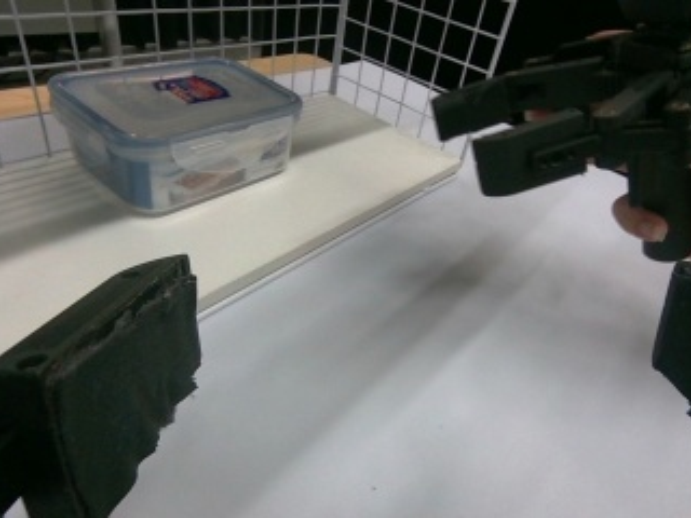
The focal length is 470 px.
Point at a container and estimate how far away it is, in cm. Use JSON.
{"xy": [180, 126], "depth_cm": 24.5}
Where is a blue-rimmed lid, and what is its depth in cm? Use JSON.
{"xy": [152, 104], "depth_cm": 25.6}
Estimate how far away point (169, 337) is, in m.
0.08
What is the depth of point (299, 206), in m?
0.30
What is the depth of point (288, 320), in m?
0.24
